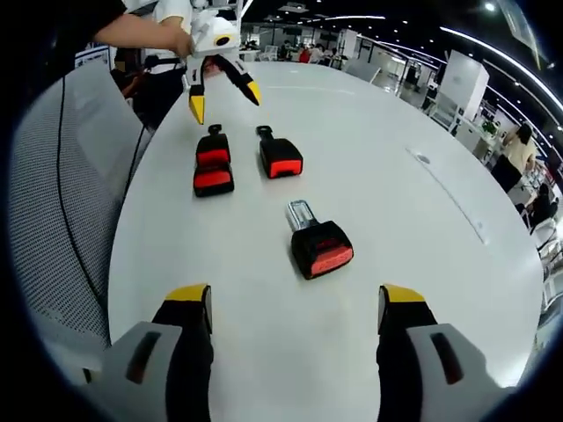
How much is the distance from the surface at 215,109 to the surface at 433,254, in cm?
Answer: About 57.1 centimetres
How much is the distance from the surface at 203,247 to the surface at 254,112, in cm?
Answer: About 36.4 centimetres
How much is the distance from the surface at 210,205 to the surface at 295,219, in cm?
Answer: About 10.3 centimetres
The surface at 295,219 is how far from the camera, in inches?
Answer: About 8.3 inches
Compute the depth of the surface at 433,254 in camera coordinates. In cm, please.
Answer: About 19.5 centimetres
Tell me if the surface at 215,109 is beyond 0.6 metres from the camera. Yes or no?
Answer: No
